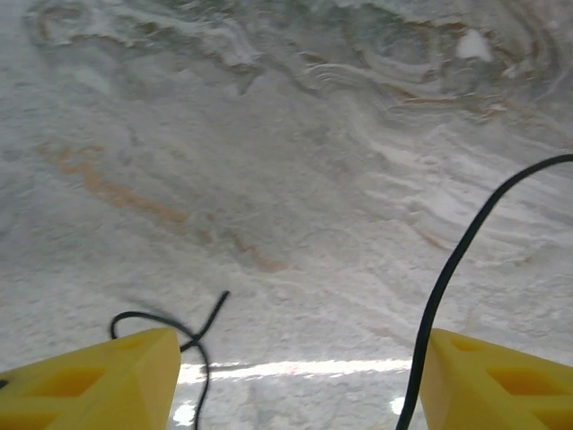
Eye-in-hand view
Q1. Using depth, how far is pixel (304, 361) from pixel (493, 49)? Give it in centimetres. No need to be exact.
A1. 20 centimetres

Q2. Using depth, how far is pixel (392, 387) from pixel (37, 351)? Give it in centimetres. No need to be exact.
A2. 18 centimetres

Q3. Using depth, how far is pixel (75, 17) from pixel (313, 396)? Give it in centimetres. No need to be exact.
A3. 22 centimetres

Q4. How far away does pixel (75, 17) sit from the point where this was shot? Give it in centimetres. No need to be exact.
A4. 16 centimetres

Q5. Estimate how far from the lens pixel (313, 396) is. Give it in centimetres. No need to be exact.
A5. 18 centimetres

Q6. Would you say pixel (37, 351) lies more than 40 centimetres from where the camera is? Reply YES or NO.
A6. NO

